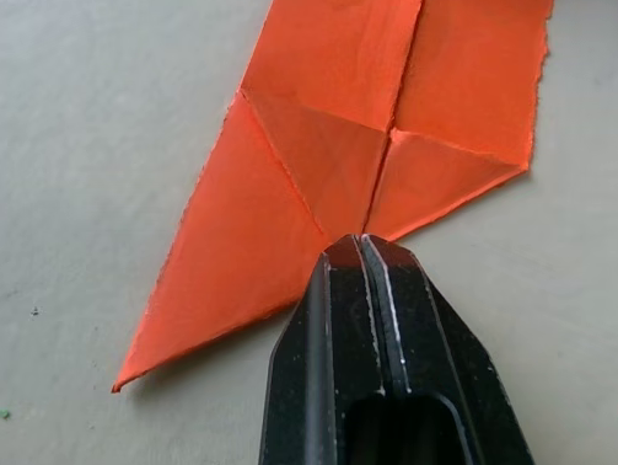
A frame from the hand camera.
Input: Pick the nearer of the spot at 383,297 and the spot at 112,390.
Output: The spot at 383,297
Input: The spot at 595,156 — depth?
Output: About 122 millimeters
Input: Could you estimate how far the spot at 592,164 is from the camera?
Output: About 121 millimeters
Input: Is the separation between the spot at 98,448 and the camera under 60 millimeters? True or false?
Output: False
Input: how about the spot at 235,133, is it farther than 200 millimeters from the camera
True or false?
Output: False
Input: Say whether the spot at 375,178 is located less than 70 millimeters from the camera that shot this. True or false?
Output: False
